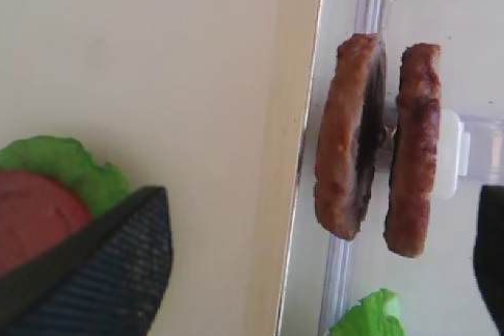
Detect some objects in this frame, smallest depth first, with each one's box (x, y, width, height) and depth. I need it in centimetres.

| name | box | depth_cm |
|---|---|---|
| brown burger patty | [384, 44, 57, 213] | 17.8 |
| brown burger patty | [314, 34, 72, 206] | 18.2 |

